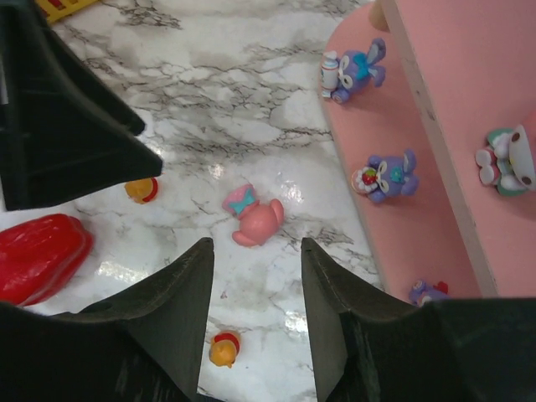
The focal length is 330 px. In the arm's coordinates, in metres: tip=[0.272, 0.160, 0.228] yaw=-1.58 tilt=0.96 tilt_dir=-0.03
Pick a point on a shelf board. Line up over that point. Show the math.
Shelf board: at (467, 54)
Spot straight below the gripper: (258, 238)
Offset right in the picture: about 0.116 m
Offset up in the picture: about 0.101 m
Picture right, in the arm's axes = (cos(yaw), sin(yaw)) = (cos(-1.58), sin(-1.58)) = (-0.009, -1.000)
Picture up, in the arm's axes = (-sin(yaw), cos(yaw)) = (1.000, -0.009)
Move = offset right * picture right + offset up * picture up = 0.116 * (-0.009, -1.000) + 0.101 * (1.000, -0.009) = (0.100, -0.117) m
New position = tip + move = (0.272, 0.160) + (0.100, -0.117) = (0.372, 0.043) m
Distance to move = sqrt(0.100^2 + (-0.117)^2) = 0.154 m
Lined up before the move (within 0.02 m)? 0.154 >= 0.02, so no
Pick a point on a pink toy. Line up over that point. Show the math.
Pink toy: at (261, 221)
Spot straight below the gripper: (258, 238)
Offset right in the picture: about 0.004 m
Offset up in the picture: about 0.016 m
Picture right, in the arm's axes = (cos(yaw), sin(yaw)) = (cos(-1.58), sin(-1.58)) = (-0.009, -1.000)
Picture up, in the arm's axes = (-sin(yaw), cos(yaw)) = (1.000, -0.009)
Move = offset right * picture right + offset up * picture up = 0.004 * (-0.009, -1.000) + 0.016 * (1.000, -0.009) = (0.016, -0.004) m
New position = tip + move = (0.272, 0.160) + (0.016, -0.004) = (0.288, 0.156) m
Distance to move = sqrt(0.016^2 + (-0.004)^2) = 0.016 m
Lined up before the move (within 0.02 m)? 0.016 < 0.02, so yes
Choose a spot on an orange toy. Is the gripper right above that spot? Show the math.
Orange toy: at (226, 342)
Spot straight below the gripper: (258, 238)
Offset right in the picture: about -0.032 m
Offset up in the picture: about -0.102 m
Picture right, in the arm's axes = (cos(yaw), sin(yaw)) = (cos(-1.58), sin(-1.58)) = (-0.009, -1.000)
Picture up, in the arm's axes = (-sin(yaw), cos(yaw)) = (1.000, -0.009)
Move = offset right * picture right + offset up * picture up = -0.032 * (-0.009, -1.000) + (-0.102) * (1.000, -0.009) = (-0.102, 0.033) m
New position = tip + move = (0.272, 0.160) + (-0.102, 0.033) = (0.170, 0.193) m
Distance to move = sqrt((-0.102)^2 + 0.033^2) = 0.107 m
Lined up (within 0.02 m)? 0.107 >= 0.02, so no
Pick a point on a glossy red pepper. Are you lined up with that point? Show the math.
Glossy red pepper: at (43, 250)
Spot straight below the gripper: (258, 238)
Offset right in the picture: about -0.196 m
Offset up in the picture: about -0.010 m
Picture right, in the arm's axes = (cos(yaw), sin(yaw)) = (cos(-1.58), sin(-1.58)) = (-0.009, -1.000)
Picture up, in the arm's axes = (-sin(yaw), cos(yaw)) = (1.000, -0.009)
Move = offset right * picture right + offset up * picture up = -0.196 * (-0.009, -1.000) + (-0.010) * (1.000, -0.009) = (-0.008, 0.196) m
New position = tip + move = (0.272, 0.160) + (-0.008, 0.196) = (0.264, 0.356) m
Distance to move = sqrt((-0.008)^2 + 0.196^2) = 0.196 m
Lined up (within 0.02 m)? 0.196 >= 0.02, so no
